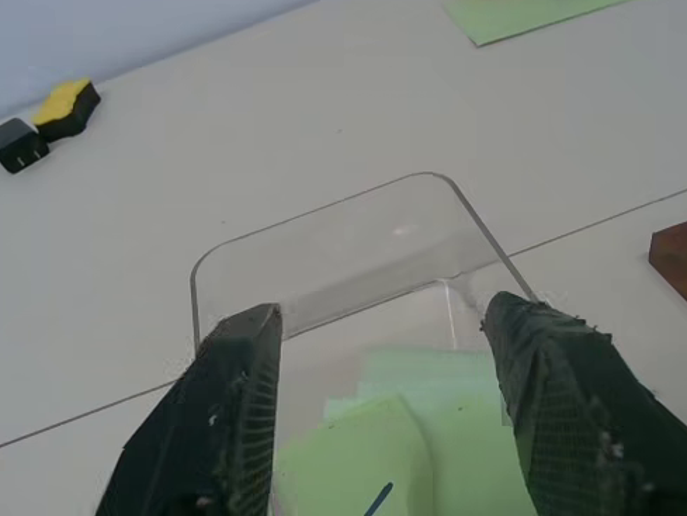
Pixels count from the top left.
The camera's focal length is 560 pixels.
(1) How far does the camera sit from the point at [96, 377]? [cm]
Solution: It's about 26.4 cm away.
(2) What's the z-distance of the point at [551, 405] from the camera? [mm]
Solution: 74 mm or so.
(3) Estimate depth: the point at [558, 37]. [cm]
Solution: It's about 38.0 cm away.
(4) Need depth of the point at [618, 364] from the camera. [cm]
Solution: Depth: 7.0 cm.
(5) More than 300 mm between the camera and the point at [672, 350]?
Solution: no
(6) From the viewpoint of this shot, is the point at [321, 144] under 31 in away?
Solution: yes
